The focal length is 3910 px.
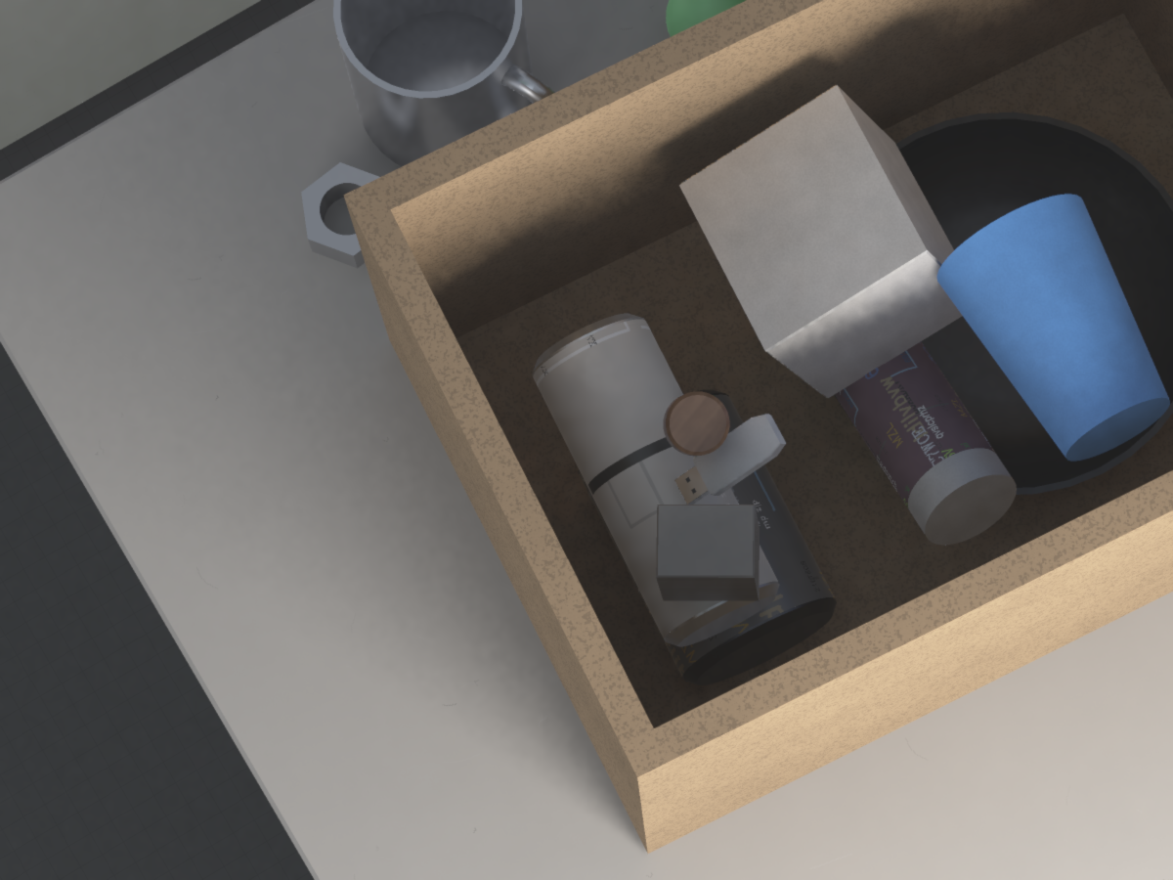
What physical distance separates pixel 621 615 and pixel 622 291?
0.148 meters

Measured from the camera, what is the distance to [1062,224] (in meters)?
1.559

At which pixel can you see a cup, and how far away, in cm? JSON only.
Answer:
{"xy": [1058, 325], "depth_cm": 154.7}

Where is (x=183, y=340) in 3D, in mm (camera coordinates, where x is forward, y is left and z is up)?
(1764, 182, 45)

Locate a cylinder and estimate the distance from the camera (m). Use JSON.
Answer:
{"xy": [696, 423], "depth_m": 1.569}

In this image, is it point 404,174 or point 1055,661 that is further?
point 1055,661

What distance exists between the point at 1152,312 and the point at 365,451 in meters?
0.356

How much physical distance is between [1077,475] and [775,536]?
0.450 feet

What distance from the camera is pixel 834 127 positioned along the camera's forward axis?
1599 millimetres

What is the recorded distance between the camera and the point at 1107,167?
1732mm

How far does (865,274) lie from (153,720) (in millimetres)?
982

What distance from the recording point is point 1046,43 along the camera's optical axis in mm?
1768

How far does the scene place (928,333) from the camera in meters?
1.638

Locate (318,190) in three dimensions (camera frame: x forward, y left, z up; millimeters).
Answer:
(1757, 121, 112)

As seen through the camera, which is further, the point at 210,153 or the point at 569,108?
the point at 210,153

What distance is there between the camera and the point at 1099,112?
69.75 inches

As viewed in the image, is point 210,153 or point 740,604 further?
point 210,153

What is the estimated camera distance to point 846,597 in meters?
1.723

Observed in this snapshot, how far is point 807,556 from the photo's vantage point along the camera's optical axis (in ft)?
5.491
